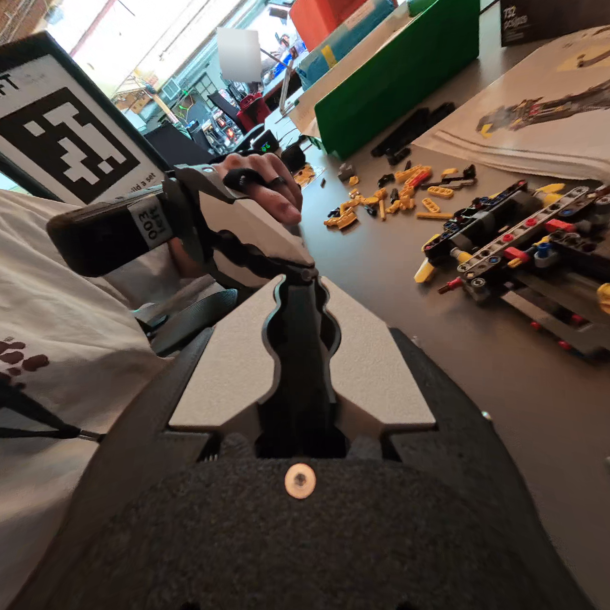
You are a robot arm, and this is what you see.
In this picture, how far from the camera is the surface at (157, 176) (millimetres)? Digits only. 586
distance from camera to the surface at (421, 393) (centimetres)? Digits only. 7.1
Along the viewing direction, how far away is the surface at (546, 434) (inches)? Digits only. 4.9
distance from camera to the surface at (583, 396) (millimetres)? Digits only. 126
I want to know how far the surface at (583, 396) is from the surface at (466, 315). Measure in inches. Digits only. 2.8
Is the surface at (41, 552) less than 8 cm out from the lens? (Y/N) N
